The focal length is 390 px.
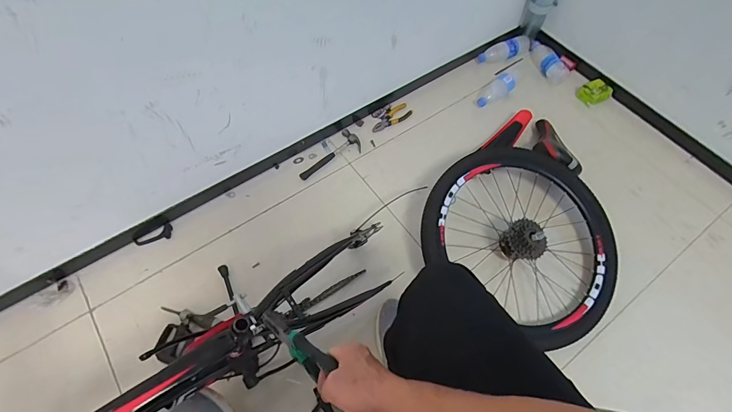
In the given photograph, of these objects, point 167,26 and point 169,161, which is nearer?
point 167,26

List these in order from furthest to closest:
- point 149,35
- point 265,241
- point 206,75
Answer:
point 265,241, point 206,75, point 149,35

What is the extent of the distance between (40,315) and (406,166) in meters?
1.033

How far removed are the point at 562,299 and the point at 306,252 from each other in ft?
2.243

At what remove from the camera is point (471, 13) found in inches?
50.87

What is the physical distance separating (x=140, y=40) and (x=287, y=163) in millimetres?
547

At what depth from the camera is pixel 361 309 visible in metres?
0.978

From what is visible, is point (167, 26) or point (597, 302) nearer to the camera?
point (167, 26)

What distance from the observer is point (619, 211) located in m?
1.195

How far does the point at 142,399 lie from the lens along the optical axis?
0.550 m

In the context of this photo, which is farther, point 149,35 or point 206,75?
point 206,75

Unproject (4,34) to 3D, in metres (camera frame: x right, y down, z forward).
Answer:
(-0.535, -0.253, 0.569)

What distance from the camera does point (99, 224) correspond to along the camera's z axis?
3.022ft

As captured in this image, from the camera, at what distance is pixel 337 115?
3.984 feet

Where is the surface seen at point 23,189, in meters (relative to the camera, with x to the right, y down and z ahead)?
(-0.676, -0.032, 0.761)

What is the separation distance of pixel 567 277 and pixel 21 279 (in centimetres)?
134.4

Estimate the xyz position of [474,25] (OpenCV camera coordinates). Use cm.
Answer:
(37.3, -62.3, 132.8)

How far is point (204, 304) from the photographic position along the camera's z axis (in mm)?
969

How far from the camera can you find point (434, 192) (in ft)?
3.245

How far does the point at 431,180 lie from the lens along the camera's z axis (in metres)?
1.160

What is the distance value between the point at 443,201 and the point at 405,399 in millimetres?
649

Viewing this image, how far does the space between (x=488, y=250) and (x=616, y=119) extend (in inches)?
25.68

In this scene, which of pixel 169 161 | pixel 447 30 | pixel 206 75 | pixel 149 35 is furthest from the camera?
pixel 447 30
